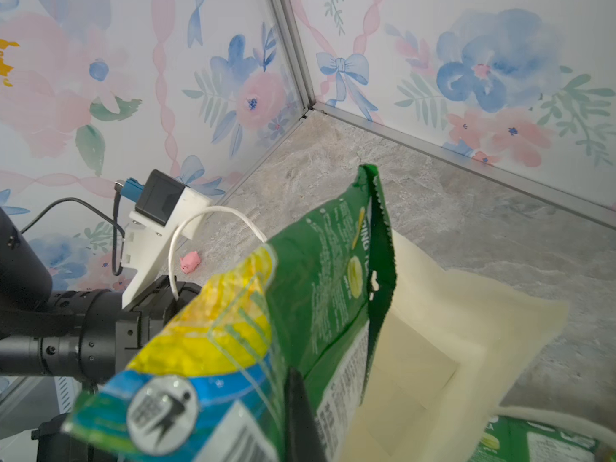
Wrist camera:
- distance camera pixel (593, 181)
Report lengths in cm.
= 46.1
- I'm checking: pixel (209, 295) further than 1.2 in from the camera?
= Yes
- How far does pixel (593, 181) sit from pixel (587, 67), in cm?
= 15.9
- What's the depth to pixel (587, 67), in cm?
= 37.5
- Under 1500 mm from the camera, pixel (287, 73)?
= Yes
